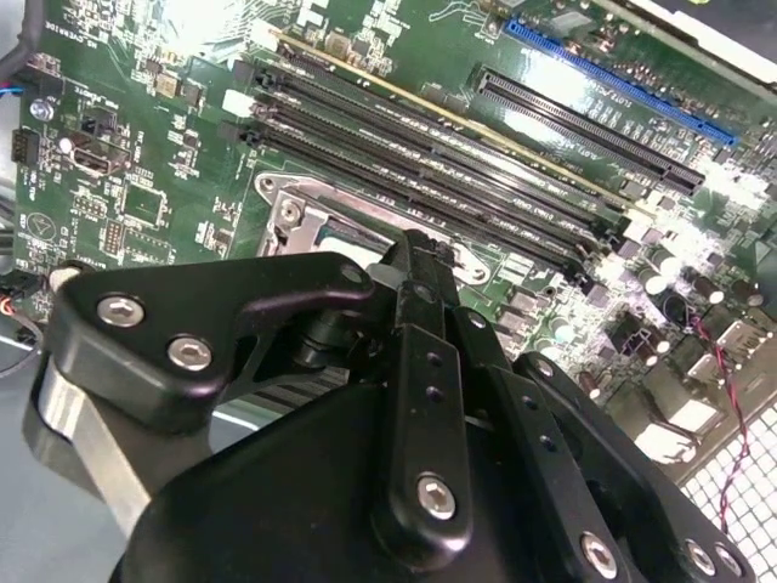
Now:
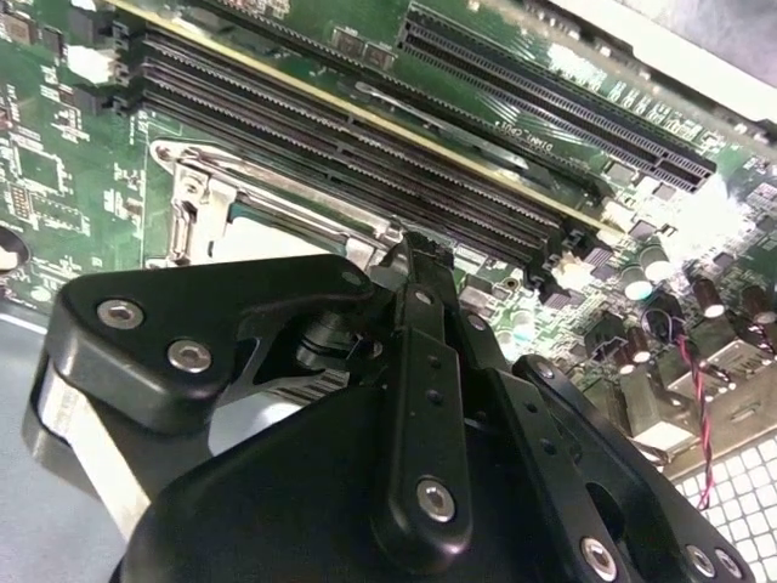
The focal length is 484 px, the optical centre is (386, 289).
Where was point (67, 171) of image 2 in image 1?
[169, 206]
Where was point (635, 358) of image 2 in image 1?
[658, 348]
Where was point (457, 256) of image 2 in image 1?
[505, 269]
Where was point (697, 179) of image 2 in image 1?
[693, 185]
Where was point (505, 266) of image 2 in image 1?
[545, 275]
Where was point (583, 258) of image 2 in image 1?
[617, 250]
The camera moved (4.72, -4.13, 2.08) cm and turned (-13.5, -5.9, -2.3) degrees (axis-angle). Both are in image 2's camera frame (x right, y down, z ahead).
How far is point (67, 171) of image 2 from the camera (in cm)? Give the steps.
In image 1: (169, 206)
Lens distortion: small
With the camera's turn undone = (169, 206) rotated by (13.5, 5.9, 2.3) degrees = (219, 79)
Disparity in x = 219 - 67 = 152 px
Pixels from centre = 219 - 386 = -167 px
Depth = (focal length · move right - pixels from centre · move ahead) / disparity = (484 · 4.72 - (-167) · 2.08) / 152 = (2284.48 - (-347.36)) / 152 = 2631.84 / 152 = 17.3 cm
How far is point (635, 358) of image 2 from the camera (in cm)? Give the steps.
In image 1: (658, 348)
Lens distortion: small
With the camera's turn undone = (658, 348) rotated by (13.5, 5.9, 2.3) degrees = (726, 246)
Disparity in y = 246 - 358 = -112 px
Pixels from centre = 246 - 289 = -43 px
Depth = (focal length · move down - pixels from centre · move ahead) / disparity = (484 · (-4.13) - (-43) · 2.08) / (-112) = (-1998.92 - (-89.44)) / (-112) = -1909.48 / (-112) = 17.0 cm
